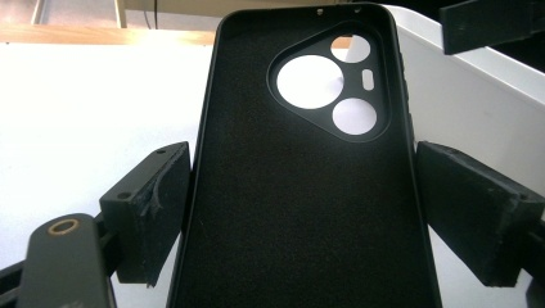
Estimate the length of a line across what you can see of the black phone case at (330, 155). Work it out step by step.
Physical size ≈ 7.1 cm
Edges: (195, 154), (411, 156)
Size in the image = √((411 - 195)² + (156 - 154)²) = 216 px
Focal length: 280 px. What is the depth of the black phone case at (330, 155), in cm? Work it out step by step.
Distance from the camera = focal length × physical size / size in the image = 280 × 7.1 / 216 = 9.2 cm
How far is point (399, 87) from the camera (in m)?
0.097
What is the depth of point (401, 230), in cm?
8.1
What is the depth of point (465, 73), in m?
0.245
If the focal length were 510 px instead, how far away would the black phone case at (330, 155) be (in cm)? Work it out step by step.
Distance from the camera = focal length × physical size / size in the image = 510 × 7.1 / 216 = 16.8 cm
